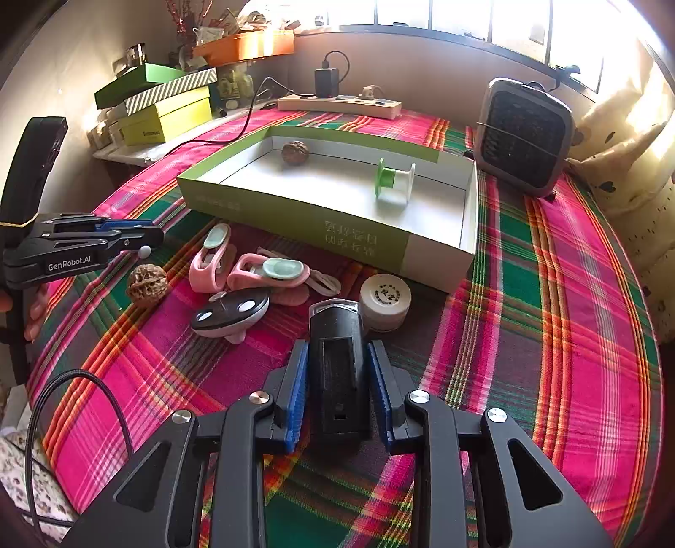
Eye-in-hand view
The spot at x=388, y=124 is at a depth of 0.363 meters.
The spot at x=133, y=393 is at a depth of 0.106 meters.
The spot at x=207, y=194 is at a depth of 0.184 meters.
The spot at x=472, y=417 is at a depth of 0.068 meters.
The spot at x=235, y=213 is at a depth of 0.184 meters.
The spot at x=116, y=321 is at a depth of 0.137 meters.
